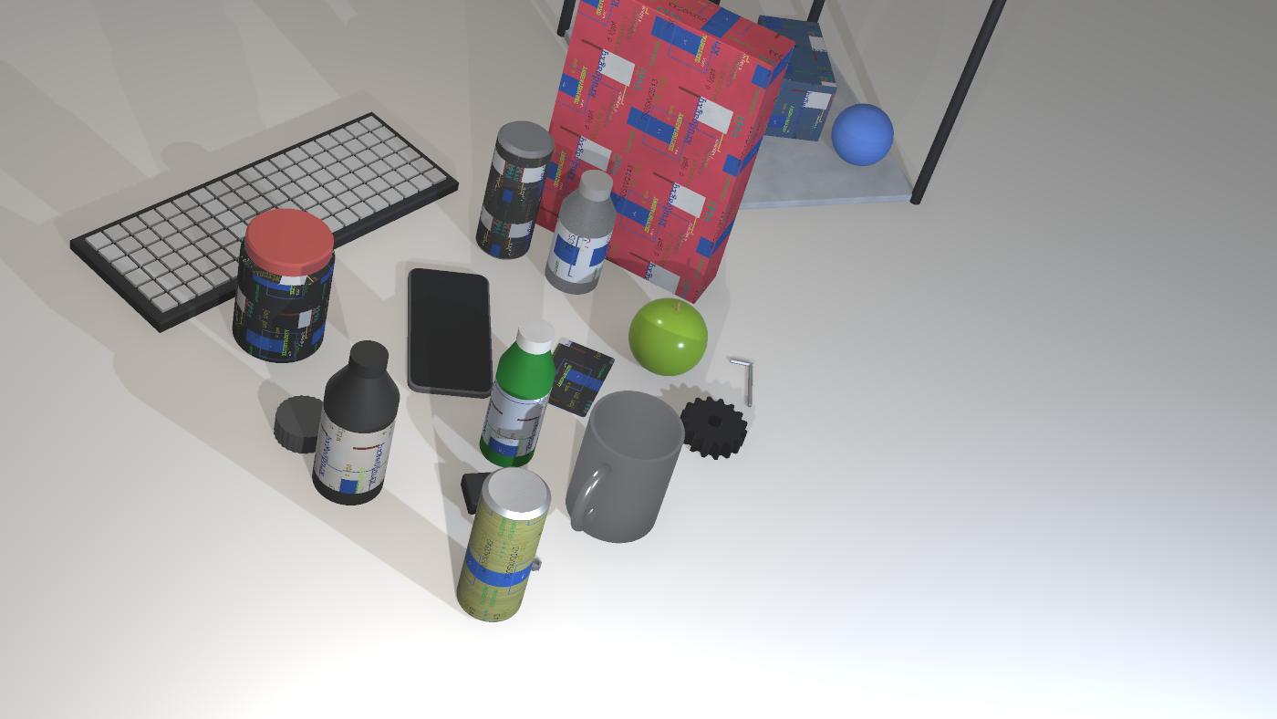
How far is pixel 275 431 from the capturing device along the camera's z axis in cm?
155.9

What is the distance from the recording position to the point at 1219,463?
1811mm

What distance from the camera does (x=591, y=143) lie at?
5.733ft

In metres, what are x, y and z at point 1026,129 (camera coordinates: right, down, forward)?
(0.449, -0.266, 2.152)

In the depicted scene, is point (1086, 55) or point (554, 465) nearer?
point (554, 465)

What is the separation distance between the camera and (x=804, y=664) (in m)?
1.519

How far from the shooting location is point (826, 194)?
1961 mm

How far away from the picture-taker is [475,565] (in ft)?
4.713

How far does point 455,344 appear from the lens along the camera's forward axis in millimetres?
1680

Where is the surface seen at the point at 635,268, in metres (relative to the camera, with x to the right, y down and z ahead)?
(-0.003, -0.088, 1.811)

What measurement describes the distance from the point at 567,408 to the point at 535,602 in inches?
8.81

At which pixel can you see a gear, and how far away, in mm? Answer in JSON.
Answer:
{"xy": [713, 428], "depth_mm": 1664}

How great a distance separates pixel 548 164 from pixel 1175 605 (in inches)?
27.28

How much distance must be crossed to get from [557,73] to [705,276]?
0.364 meters

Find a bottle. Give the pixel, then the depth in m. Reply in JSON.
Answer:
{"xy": [519, 396], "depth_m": 1.538}

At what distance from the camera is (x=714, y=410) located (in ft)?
5.514

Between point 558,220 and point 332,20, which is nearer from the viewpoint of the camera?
point 558,220

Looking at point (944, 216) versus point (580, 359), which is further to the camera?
point (944, 216)

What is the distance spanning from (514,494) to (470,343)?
1.028 feet
